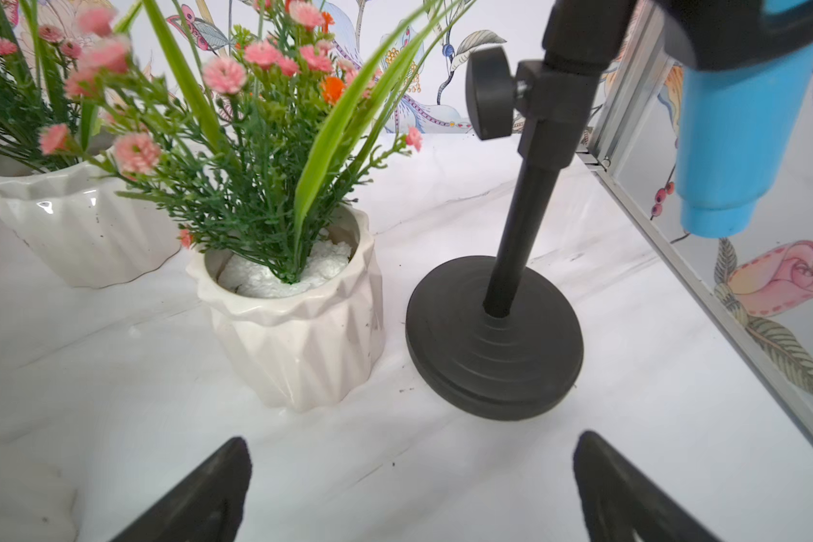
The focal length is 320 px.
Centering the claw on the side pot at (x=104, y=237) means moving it 20 centimeters left and 1 centimeter up.
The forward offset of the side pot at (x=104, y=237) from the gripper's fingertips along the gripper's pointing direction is 14 centimeters.
